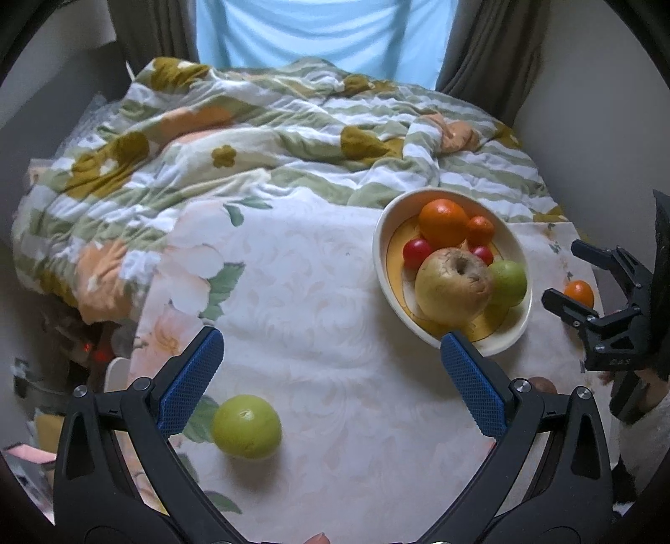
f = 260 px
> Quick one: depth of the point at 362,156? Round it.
62 centimeters from the camera.
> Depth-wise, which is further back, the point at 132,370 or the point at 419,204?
The point at 419,204.
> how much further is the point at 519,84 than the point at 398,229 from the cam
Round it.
54 centimeters behind.
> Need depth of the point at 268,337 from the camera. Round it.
Maybe 22 centimeters.
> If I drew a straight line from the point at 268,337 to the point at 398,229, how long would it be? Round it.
Around 18 centimeters.
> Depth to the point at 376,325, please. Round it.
23 centimeters from the camera.
